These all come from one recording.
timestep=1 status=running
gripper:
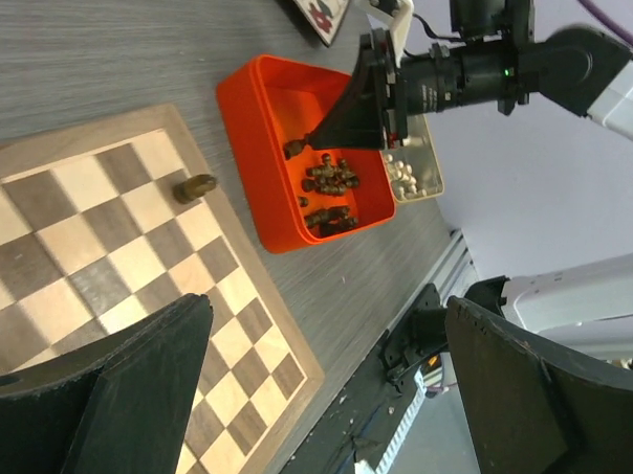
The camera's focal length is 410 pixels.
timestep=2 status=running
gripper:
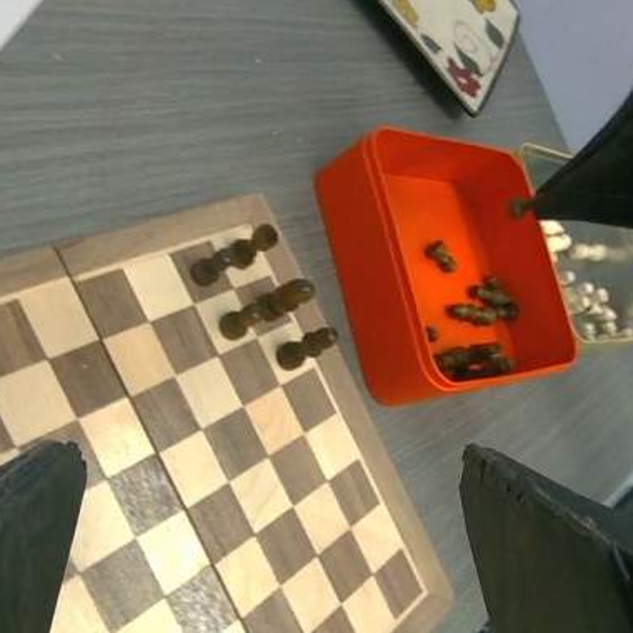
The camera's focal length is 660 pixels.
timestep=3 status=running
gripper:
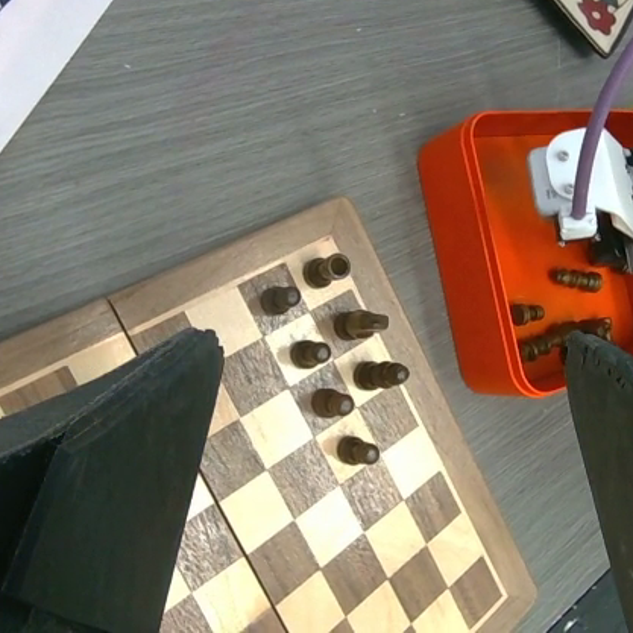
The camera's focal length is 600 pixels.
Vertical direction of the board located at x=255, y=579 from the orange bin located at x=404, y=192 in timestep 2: down
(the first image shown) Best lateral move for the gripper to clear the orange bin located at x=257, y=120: right.
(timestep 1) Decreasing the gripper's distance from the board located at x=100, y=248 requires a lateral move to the left.
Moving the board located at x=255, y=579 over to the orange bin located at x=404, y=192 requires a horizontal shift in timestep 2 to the right.
